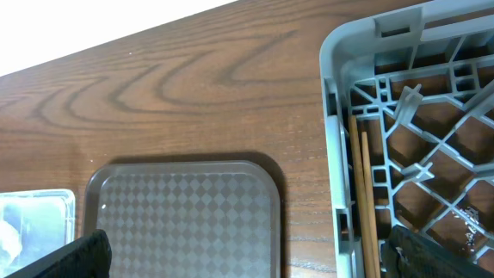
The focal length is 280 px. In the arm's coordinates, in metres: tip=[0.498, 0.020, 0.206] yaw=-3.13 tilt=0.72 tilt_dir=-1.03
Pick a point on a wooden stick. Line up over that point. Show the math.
Wooden stick: pixel (367, 163)
Going straight down, the gripper lands at: (328, 218)
Offset right in the image ≈ 0.040 m
Offset up in the image ≈ 0.053 m
Image right, in the arm's axes = (cos(yaw), sin(yaw)) = (cos(-3.13), sin(-3.13)) = (-1.000, -0.012)
Image up, in the arm's axes = (-sin(yaw), cos(yaw)) = (0.012, -1.000)
Move = offset right · image right + offset up · image up = 0.040 · (-1.000, -0.012) + 0.053 · (0.012, -1.000) = (-0.039, -0.053) m
Goal = tip + move = (0.498, 0.020) + (-0.039, -0.053) = (0.459, -0.033) m
Distance to move = √((-0.039)² + (-0.053)²) = 0.066 m
Lined up to begin with (within 0.02 m)? 0.066 ≥ 0.02, so no
